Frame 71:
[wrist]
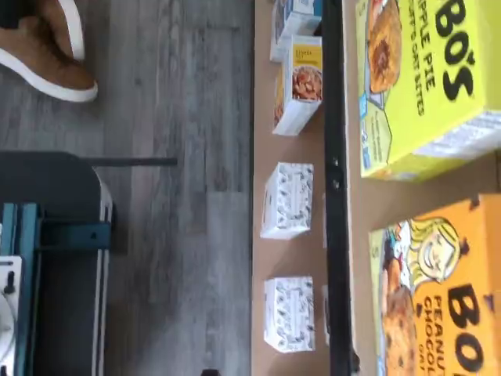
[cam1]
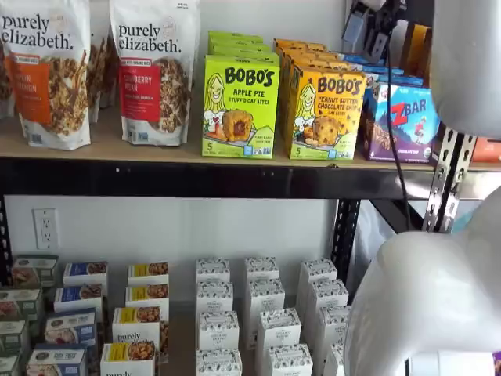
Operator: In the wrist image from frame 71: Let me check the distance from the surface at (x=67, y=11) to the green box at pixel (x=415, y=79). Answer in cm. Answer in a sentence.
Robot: It comes to 97.1 centimetres.
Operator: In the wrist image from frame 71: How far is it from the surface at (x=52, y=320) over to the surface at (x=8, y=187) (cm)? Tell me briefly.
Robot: About 21.0 centimetres apart.
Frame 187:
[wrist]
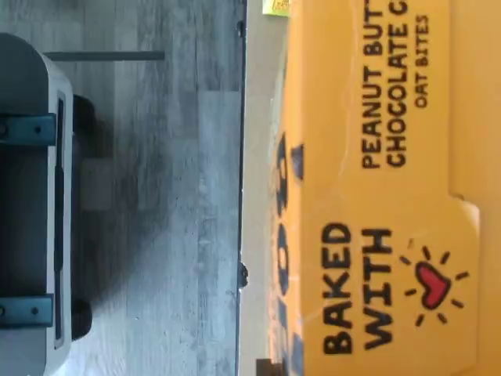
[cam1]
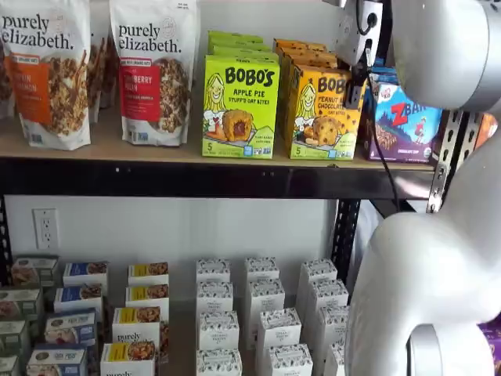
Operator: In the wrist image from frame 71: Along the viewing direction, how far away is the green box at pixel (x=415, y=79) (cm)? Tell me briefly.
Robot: Looks like 29.5 centimetres.
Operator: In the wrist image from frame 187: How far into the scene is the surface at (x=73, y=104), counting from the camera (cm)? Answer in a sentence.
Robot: The depth is 83.4 centimetres.
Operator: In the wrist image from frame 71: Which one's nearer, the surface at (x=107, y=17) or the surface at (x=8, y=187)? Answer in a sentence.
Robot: It looks like the surface at (x=8, y=187) is nearer.
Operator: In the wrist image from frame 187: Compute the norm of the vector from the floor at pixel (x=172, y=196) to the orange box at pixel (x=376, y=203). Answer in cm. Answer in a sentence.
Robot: I get 89.5 centimetres.
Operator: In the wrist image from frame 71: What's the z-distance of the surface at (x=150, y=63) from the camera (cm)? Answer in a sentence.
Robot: I'd estimate 115.6 centimetres.
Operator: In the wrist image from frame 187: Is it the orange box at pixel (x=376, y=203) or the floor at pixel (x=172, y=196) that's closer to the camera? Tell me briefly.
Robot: The orange box, it seems.
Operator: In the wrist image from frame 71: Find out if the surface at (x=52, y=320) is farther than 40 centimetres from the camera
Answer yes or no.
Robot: yes
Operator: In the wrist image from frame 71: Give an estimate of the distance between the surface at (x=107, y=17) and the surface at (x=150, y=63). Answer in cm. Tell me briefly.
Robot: 16.0 centimetres or so.
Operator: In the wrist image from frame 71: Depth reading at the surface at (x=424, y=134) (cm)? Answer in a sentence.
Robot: The depth is 28.2 centimetres.
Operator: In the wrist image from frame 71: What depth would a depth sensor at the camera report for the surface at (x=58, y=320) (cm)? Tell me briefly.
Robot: Close to 68.9 centimetres.
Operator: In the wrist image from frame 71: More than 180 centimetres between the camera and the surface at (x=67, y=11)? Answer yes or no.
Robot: no
